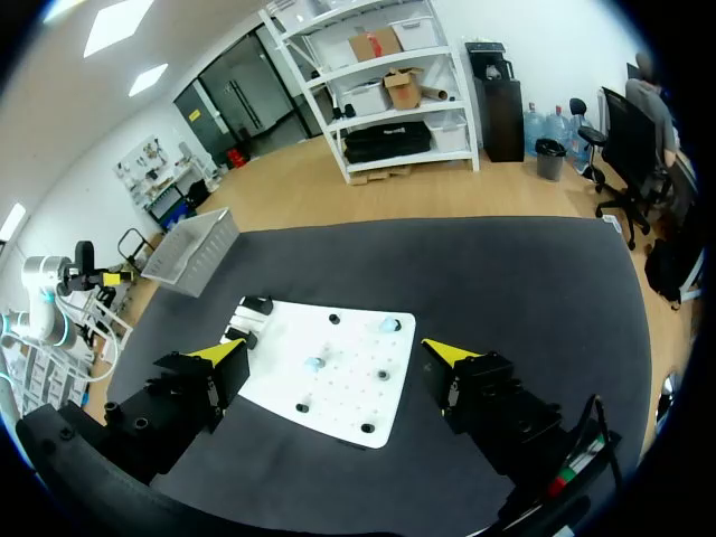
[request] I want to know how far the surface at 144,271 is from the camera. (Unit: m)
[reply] 0.569 metres
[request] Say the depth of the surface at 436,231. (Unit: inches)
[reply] 13.6 inches
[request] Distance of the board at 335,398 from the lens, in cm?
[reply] 23.4 centimetres
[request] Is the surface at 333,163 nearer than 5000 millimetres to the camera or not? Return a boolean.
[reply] True
